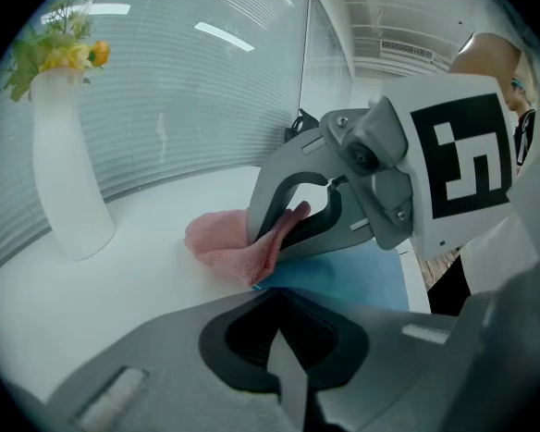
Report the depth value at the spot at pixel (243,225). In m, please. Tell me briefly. Around 0.143 meters.
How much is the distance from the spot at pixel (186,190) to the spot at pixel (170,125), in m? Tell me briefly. Around 0.234 meters, point to point.
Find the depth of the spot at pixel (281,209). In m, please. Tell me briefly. 0.137 meters.
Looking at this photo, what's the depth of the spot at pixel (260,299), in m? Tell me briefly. 0.072 meters from the camera.
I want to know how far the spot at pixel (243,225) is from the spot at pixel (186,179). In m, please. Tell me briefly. Estimated: 0.401 meters.
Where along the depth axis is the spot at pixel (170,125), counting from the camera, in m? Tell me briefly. Roughly 0.346 meters from the viewpoint.
